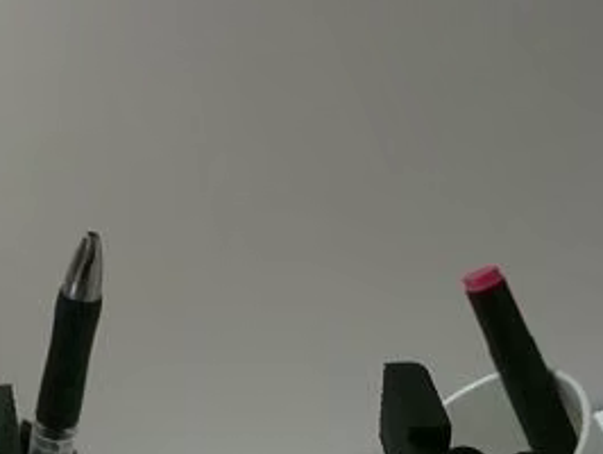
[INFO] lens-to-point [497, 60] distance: 41 cm
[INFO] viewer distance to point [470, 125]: 44 cm
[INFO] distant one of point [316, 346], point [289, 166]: point [316, 346]
